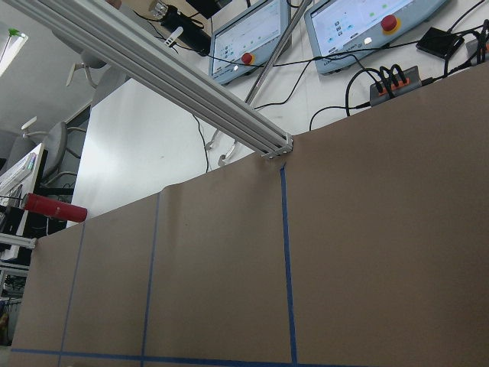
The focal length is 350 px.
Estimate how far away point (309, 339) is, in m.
0.545
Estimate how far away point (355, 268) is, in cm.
53.3
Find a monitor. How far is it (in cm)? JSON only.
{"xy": [252, 34], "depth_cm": 101.4}
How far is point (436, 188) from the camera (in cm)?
49.3
